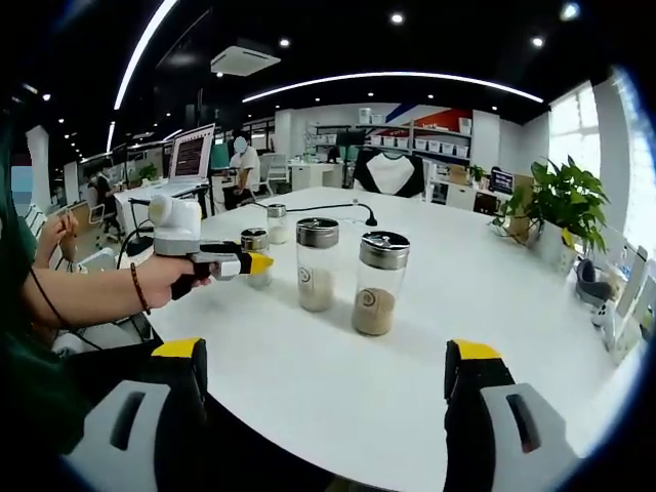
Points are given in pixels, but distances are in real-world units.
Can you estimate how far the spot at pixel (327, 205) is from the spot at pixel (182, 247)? 684 millimeters
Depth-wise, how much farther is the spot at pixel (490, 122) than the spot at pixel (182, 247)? 2990 millimeters
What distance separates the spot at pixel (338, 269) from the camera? 407 millimeters
